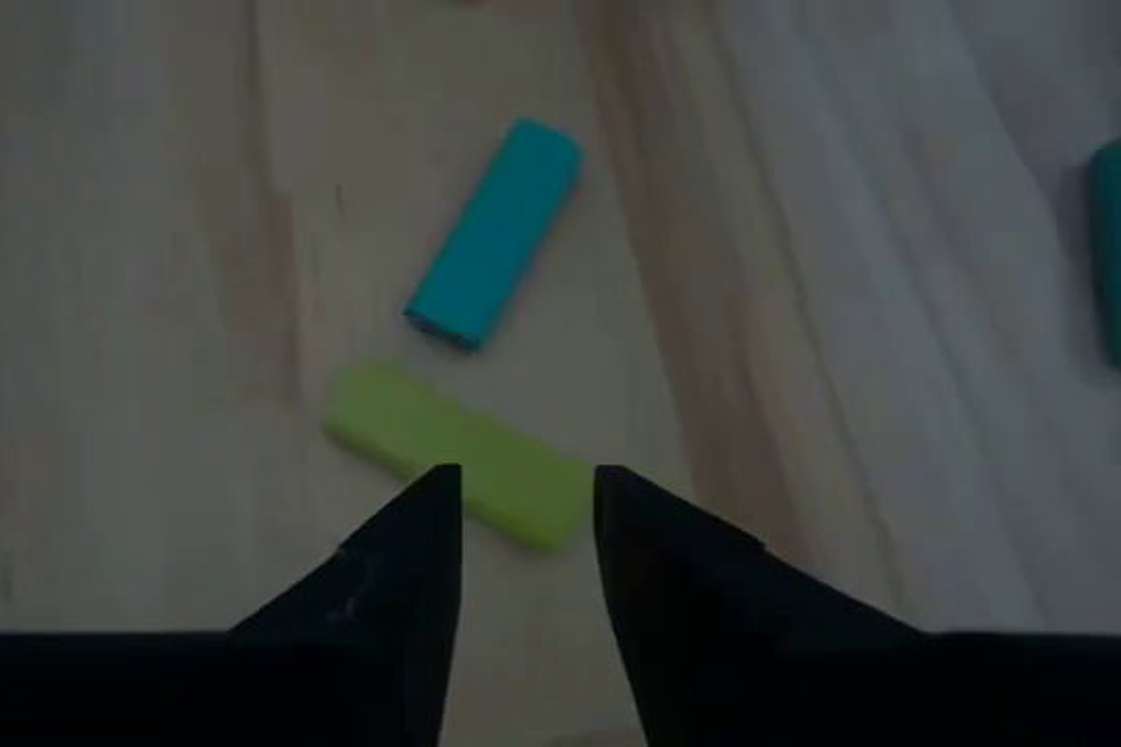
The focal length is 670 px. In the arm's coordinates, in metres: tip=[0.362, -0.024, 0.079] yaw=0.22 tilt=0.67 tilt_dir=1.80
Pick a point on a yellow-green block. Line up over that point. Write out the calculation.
Yellow-green block: pixel (513, 476)
Spot straight below the gripper: (505, 533)
Offset right in the image: about 0.002 m
Offset up in the image: about 0.015 m
Image right, in the arm's axes = (cos(yaw), sin(yaw)) = (cos(0.22), sin(0.22)) = (0.976, 0.218)
Image up, in the arm's axes = (-sin(yaw), cos(yaw)) = (-0.218, 0.976)
Move = offset right * image right + offset up * image up = 0.002 * (0.976, 0.218) + 0.015 * (-0.218, 0.976) = (-0.001, 0.015) m
New position = tip + move = (0.362, -0.024) + (-0.001, 0.015) = (0.361, -0.009) m
Length of the move = sqrt((-0.001)^2 + 0.015^2) = 0.015 m
Lined up already (within 0.02 m)? 0.015 < 0.02, so yes
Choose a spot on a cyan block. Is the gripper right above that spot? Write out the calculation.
Cyan block: pixel (497, 262)
Spot straight below the gripper: (505, 533)
Offset right in the image: about -0.001 m
Offset up in the image: about 0.079 m
Image right, in the arm's axes = (cos(yaw), sin(yaw)) = (cos(0.22), sin(0.22)) = (0.976, 0.218)
Image up, in the arm's axes = (-sin(yaw), cos(yaw)) = (-0.218, 0.976)
Move = offset right * image right + offset up * image up = -0.001 * (0.976, 0.218) + 0.079 * (-0.218, 0.976) = (-0.018, 0.077) m
New position = tip + move = (0.362, -0.024) + (-0.018, 0.077) = (0.344, 0.053) m
Length of the move = sqrt((-0.018)^2 + 0.077^2) = 0.079 m
Lined up (within 0.02 m)? 0.079 >= 0.02, so no
